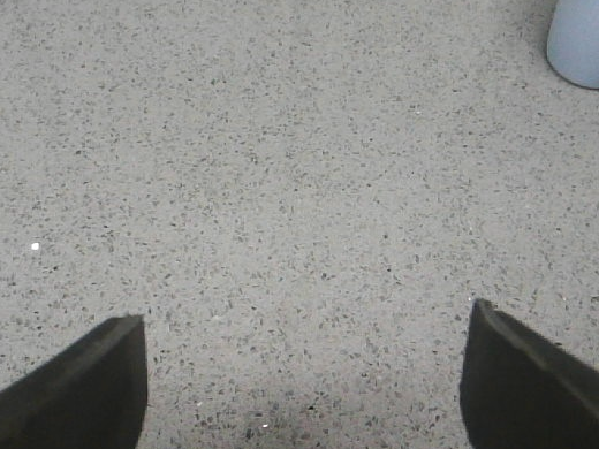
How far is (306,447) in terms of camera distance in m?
0.245

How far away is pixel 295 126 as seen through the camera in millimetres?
330

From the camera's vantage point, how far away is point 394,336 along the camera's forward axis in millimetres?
272

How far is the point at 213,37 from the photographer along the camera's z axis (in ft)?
1.187

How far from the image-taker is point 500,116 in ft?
1.130

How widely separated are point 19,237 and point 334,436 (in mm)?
180

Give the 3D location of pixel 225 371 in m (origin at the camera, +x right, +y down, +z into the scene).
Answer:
(-0.034, 0.066, 0.258)

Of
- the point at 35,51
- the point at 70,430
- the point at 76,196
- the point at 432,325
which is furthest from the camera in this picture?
the point at 35,51

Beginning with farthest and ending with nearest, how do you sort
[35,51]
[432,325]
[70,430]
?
[35,51]
[432,325]
[70,430]

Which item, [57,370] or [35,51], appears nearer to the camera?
[57,370]

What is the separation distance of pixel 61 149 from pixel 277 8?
168 mm

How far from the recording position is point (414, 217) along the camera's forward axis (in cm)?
30.5

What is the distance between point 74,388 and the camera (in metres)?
0.087

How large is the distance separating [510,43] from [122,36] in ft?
0.824

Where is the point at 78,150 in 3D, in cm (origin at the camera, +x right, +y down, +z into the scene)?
(-12.0, -4.1, 31.2)

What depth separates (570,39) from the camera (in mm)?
340

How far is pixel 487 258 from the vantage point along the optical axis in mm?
296

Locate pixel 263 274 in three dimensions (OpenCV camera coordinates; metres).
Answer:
(-0.018, 0.025, 0.283)

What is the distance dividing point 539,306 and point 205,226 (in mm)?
173

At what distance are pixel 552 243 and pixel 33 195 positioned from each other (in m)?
0.273

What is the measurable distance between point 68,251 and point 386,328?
16.0 cm

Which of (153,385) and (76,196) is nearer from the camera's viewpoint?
(153,385)

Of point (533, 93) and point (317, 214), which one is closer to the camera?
point (317, 214)
